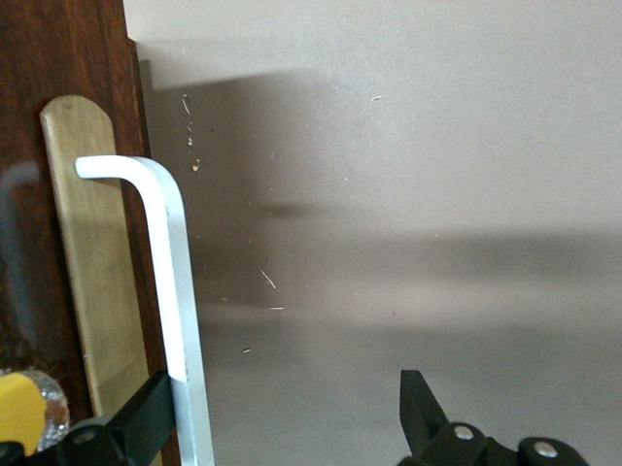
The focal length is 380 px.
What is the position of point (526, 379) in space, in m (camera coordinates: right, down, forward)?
(0.143, 0.096, 0.252)

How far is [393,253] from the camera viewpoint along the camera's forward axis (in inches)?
10.24

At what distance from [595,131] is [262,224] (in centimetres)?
21.8

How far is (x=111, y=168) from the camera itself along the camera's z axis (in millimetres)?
136

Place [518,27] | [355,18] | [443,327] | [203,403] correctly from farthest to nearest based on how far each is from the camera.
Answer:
[443,327], [355,18], [518,27], [203,403]

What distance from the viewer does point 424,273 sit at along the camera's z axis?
0.26m

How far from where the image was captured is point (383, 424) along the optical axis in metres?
0.28

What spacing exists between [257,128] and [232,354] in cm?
17.9

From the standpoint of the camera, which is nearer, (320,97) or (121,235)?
(121,235)

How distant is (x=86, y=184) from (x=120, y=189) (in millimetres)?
14

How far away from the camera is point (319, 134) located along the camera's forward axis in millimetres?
258

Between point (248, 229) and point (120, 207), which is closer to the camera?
point (120, 207)

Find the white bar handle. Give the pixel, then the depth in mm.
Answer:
(180, 292), 134 mm

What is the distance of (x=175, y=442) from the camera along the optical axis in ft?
0.54

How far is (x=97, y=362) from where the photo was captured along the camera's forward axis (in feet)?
0.48

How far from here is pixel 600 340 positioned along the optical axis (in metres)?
0.24

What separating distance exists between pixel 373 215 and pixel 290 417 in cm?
17.8

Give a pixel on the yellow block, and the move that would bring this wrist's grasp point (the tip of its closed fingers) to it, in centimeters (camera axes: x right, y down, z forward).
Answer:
[17, 416], offset (-8.8, -0.3, -4.0)

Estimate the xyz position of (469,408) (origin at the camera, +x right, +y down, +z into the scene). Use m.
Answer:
(0.111, 0.121, 0.265)
